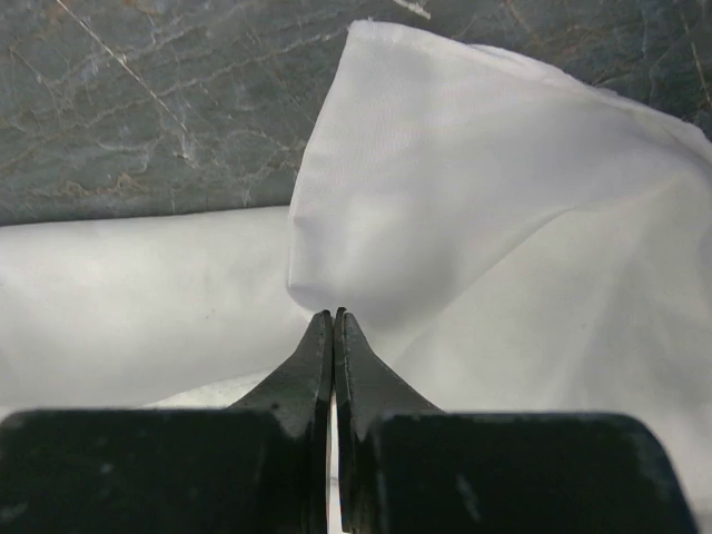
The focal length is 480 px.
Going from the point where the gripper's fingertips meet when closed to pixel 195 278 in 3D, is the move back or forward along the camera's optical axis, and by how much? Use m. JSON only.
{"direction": "forward", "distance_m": 0.037}

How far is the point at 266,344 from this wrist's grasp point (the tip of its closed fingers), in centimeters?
4.9

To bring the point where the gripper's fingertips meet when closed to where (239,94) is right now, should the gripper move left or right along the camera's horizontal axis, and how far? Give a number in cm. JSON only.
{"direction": "left", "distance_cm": 3.7}

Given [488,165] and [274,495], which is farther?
[488,165]

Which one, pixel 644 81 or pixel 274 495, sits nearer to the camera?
pixel 274 495

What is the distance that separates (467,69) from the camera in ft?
0.555

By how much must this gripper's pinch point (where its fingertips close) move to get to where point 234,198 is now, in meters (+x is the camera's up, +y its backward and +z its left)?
(0.044, -0.035, 0.041)

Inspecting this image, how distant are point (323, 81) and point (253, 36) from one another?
31mm

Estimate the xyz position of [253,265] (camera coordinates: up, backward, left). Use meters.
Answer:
(0.001, -0.185, 0.040)

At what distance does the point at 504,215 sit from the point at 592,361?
6.2 centimetres

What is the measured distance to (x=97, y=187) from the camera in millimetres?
189

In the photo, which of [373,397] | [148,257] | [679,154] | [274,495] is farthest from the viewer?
[148,257]

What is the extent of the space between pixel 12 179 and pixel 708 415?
0.282 meters

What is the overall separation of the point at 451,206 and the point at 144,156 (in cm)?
12.0

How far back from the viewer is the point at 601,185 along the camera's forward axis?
16.8 centimetres

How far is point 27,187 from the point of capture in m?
0.191

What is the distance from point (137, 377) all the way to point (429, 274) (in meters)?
0.124

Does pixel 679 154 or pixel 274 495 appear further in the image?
pixel 679 154

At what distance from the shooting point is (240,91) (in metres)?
0.180

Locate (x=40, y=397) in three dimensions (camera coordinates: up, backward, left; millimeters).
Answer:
(-55, -196, 133)

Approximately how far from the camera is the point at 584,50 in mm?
168

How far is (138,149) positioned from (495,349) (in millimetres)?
158

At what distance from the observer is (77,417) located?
3.3cm

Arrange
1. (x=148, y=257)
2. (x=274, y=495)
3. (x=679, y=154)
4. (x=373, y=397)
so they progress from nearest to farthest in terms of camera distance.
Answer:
(x=274, y=495), (x=373, y=397), (x=679, y=154), (x=148, y=257)

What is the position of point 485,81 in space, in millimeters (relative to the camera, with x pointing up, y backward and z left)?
(65, -169, -45)

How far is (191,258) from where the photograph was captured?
0.186m

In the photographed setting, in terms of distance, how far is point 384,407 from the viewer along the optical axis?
7.8 centimetres
